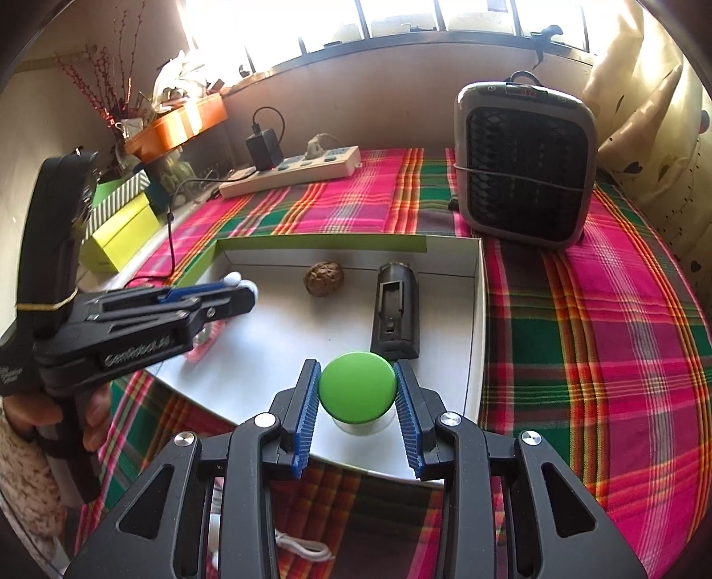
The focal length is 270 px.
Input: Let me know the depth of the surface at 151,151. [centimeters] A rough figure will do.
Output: I'd estimate 41 centimeters.
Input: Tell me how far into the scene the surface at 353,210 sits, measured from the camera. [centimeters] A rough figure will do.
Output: The depth is 29 centimeters.
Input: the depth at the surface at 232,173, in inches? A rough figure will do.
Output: Looks like 23 inches.
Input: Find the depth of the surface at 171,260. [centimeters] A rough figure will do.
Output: It's roughly 31 centimeters from the lens.
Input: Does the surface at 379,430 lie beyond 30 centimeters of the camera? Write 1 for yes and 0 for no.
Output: 0
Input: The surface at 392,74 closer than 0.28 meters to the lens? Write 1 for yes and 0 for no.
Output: 0
